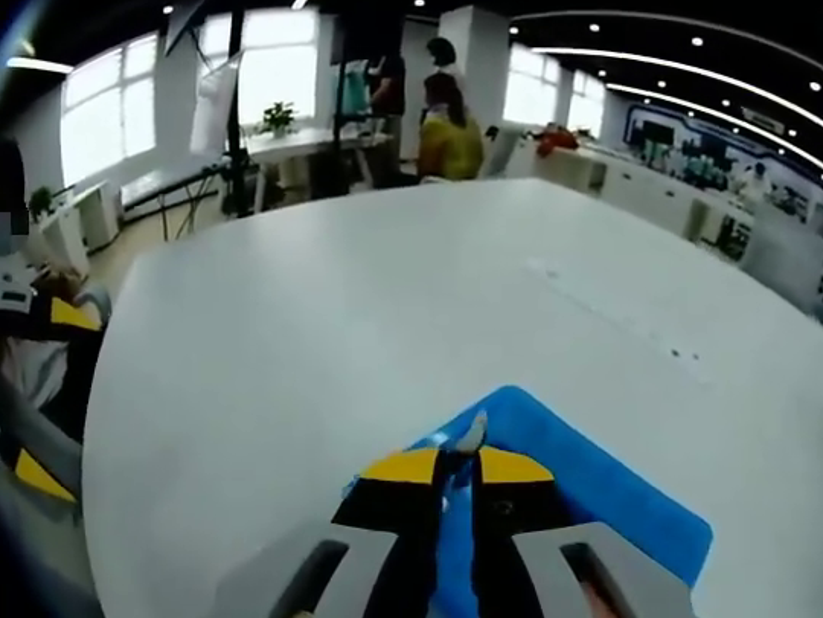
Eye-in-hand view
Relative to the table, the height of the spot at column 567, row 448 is 43 mm.
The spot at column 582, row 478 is 30 mm above the table.
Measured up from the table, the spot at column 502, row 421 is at 32 mm.
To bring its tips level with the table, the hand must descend 83 mm.
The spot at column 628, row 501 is 37 mm above the table.
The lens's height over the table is 202 mm.
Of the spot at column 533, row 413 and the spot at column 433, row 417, the spot at column 433, row 417 is lower.
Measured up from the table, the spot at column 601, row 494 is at 29 mm.
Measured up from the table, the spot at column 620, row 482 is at 45 mm.
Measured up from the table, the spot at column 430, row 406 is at 0 mm.
